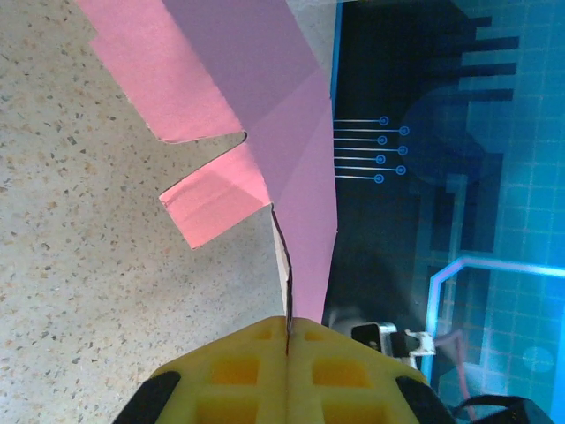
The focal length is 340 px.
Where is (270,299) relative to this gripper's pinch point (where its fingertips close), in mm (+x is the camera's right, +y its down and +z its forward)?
(-16, 75, 336)

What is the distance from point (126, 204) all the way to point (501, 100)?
63.1 cm

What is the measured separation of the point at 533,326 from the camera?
57.3cm

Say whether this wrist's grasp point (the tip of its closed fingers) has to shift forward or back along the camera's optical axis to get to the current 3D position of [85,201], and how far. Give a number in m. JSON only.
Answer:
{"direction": "forward", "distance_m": 0.083}

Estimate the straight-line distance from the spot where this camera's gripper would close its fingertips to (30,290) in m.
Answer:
0.130

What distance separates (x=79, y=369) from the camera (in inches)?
7.14

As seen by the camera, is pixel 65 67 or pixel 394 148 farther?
pixel 394 148

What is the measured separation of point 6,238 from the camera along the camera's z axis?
14.3cm

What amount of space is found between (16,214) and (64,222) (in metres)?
0.022

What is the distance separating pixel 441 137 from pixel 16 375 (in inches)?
25.68

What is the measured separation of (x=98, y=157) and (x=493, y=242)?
0.627 m

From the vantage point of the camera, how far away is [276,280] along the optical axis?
444 mm

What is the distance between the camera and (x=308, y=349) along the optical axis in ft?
0.237

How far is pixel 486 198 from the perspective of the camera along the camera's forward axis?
1.954ft

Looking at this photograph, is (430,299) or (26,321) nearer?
(26,321)

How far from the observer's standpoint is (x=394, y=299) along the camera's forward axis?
0.656 meters

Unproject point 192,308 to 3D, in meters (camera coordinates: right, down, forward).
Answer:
(-0.071, 0.077, 0.273)

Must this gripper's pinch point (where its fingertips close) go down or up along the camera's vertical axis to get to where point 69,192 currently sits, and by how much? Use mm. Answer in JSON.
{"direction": "up", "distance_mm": 44}

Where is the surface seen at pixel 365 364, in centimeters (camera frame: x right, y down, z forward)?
(1.6, 3.0, 6.7)

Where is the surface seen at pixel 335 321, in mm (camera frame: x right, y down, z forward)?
(107, 222, 697)

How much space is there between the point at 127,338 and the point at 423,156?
57.8 cm

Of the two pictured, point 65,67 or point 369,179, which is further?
point 369,179

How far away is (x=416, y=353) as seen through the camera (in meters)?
0.313

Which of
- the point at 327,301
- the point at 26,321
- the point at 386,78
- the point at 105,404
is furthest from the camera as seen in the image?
the point at 327,301

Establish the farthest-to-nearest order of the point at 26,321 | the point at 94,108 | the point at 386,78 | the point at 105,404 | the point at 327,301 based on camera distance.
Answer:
the point at 327,301 > the point at 386,78 > the point at 105,404 > the point at 94,108 > the point at 26,321

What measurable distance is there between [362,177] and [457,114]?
7.83 inches

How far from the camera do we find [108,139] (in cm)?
18.5
